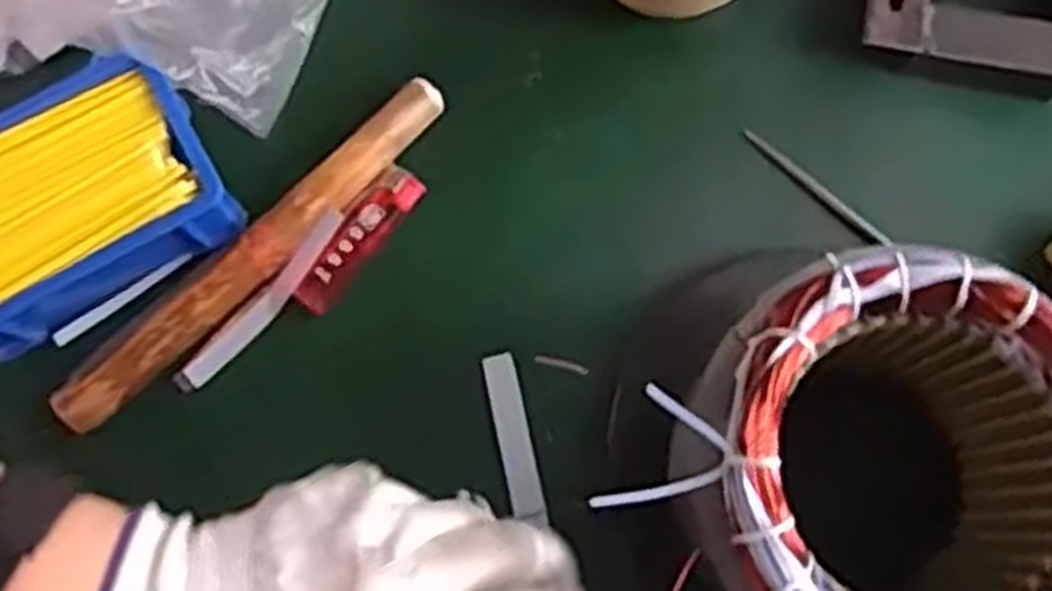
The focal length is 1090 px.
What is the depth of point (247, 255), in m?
0.527
